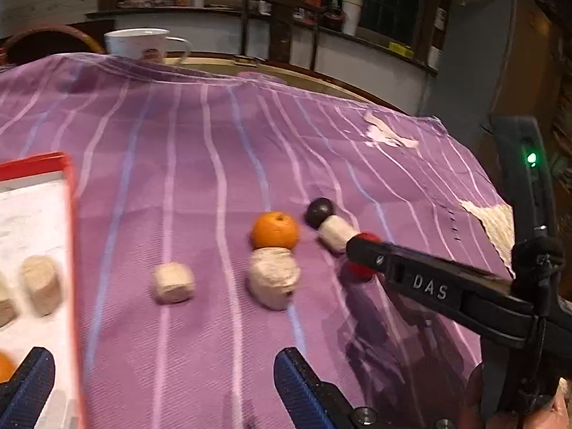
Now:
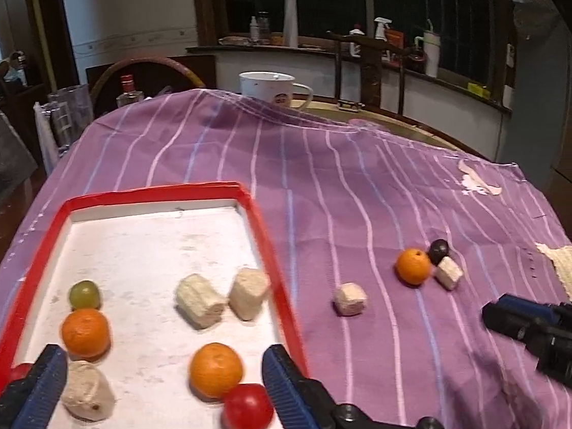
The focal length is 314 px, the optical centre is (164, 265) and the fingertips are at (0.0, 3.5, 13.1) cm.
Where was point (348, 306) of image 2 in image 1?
[165, 292]
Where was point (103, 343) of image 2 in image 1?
out of view
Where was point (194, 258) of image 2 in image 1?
[6, 245]
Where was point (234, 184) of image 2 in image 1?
[57, 155]
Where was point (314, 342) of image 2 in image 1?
[119, 338]
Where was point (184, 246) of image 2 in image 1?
[1, 232]
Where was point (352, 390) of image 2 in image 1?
[160, 400]
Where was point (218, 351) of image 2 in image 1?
out of view
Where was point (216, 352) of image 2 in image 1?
out of view
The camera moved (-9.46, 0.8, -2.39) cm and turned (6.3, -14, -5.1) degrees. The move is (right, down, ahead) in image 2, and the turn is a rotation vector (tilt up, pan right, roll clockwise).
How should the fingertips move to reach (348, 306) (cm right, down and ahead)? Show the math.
Same point in image 1: (165, 292)
Lens distortion: too large to triangulate
Depth by eye ≈ 20.7 cm
Right of the camera ≈ 13.9 cm
Down from the camera ≈ 3.1 cm
Offset = (right, down, depth) − fingertips = (13.9, 3.1, 20.7) − (0.0, 3.5, 13.1) = (13.9, -0.4, 7.6) cm
Would the fingertips close on that exact spot? no
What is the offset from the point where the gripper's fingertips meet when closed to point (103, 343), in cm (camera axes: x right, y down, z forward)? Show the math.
Same point in image 1: out of view, so can't triangulate
Depth by eye ≈ 20.8 cm
Right of the camera ≈ -4.2 cm
Down from the camera ≈ 5.3 cm
Offset = (right, down, depth) − fingertips = (-4.2, 5.3, 20.8) − (0.0, 3.5, 13.1) = (-4.2, 1.8, 7.7) cm
Would the fingertips close on that exact spot? no
